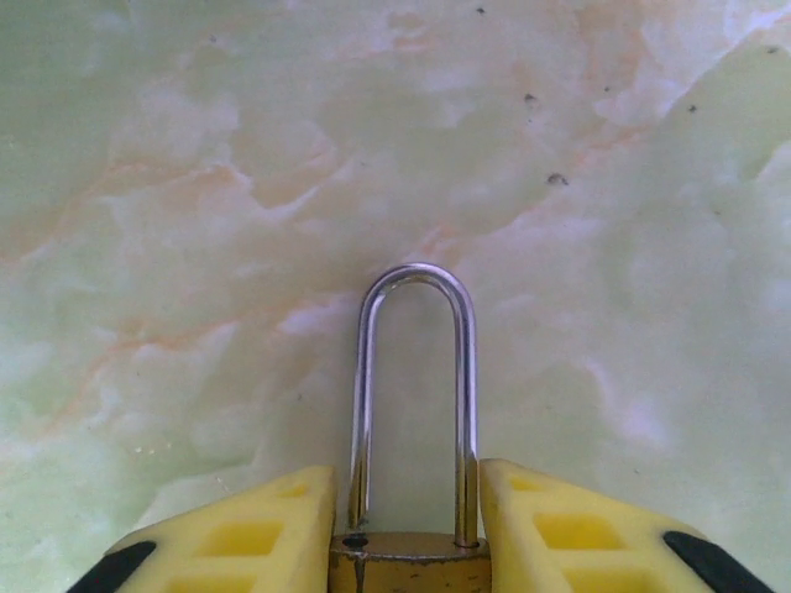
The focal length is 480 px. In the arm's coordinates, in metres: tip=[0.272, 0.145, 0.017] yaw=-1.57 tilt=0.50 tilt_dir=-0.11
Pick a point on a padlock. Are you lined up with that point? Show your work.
Padlock: at (406, 563)
Where the gripper would land: (405, 473)
Gap right in the picture ≈ -0.001 m
Gap up in the picture ≈ -0.007 m
Picture right, in the arm's axes = (cos(yaw), sin(yaw)) = (cos(-1.57), sin(-1.57)) = (0.001, -1.000)
Picture up, in the arm's axes = (-sin(yaw), cos(yaw)) = (1.000, 0.001)
Move = gap right · picture right + gap up · picture up = -0.001 · (0.001, -1.000) + (-0.007) · (1.000, 0.001) = (-0.007, 0.001) m
Goal = tip + move = (0.272, 0.145) + (-0.007, 0.001) = (0.265, 0.146) m
Length of the move = √((-0.007)² + 0.001²) = 0.007 m
Lined up (within 0.02 m)? 0.007 < 0.02, so yes
